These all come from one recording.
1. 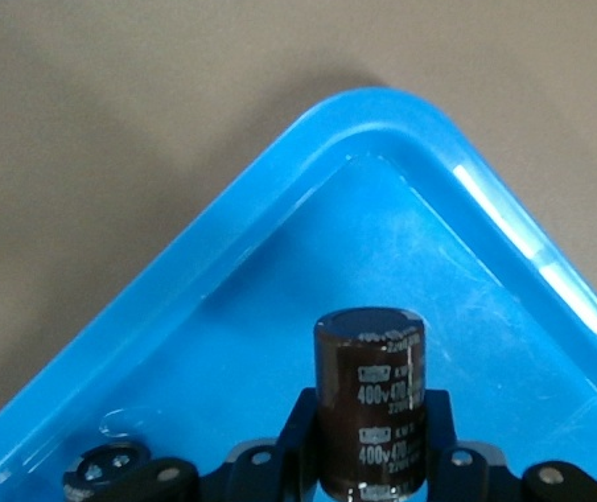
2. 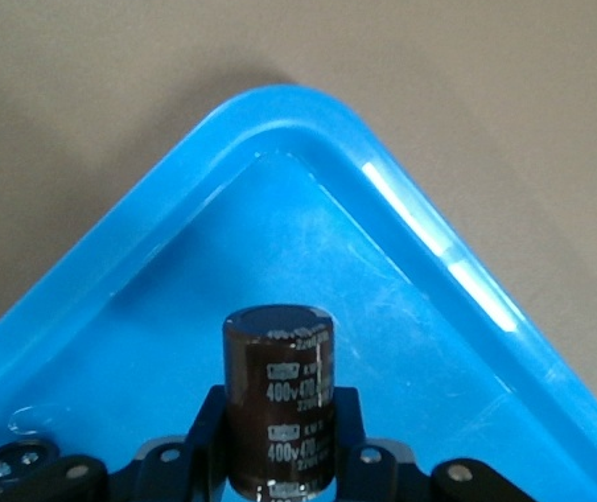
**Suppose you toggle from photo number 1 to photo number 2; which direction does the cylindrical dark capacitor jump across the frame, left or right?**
left

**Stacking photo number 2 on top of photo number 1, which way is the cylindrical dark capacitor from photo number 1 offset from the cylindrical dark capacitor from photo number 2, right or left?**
right

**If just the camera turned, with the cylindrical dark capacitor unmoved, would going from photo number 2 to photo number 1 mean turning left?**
yes

